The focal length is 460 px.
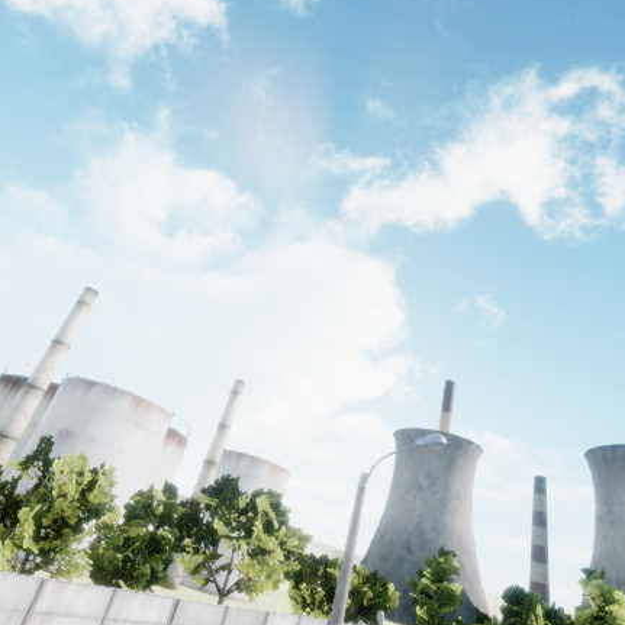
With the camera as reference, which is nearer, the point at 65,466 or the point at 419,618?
the point at 65,466

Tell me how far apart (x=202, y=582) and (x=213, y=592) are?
3907 cm

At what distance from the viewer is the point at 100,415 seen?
164ft

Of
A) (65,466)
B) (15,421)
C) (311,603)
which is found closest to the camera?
(65,466)

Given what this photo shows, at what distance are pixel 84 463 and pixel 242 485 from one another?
49.4 metres

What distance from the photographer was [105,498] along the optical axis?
21.8m

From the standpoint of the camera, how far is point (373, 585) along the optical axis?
38.0 metres

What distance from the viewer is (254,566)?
27.7 m

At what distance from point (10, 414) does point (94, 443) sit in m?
8.43

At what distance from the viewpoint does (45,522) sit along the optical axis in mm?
17121

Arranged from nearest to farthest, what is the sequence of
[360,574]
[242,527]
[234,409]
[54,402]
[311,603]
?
[242,527] < [311,603] < [360,574] < [54,402] < [234,409]

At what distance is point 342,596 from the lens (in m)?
12.8

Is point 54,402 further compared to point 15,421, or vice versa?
point 54,402

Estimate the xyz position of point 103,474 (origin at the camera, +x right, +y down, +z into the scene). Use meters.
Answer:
(-8.74, 6.84, 20.05)

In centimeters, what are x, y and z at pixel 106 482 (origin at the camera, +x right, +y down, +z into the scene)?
(-909, 753, 2115)

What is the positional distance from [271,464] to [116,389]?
88.3 ft

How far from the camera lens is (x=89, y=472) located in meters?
19.9

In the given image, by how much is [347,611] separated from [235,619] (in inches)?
549

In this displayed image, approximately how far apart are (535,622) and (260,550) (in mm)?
28609

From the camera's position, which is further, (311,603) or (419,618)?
(419,618)

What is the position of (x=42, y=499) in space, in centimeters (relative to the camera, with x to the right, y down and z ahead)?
(-1196, 833, 2133)

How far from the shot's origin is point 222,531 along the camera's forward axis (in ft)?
91.7

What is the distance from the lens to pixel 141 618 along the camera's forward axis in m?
18.8
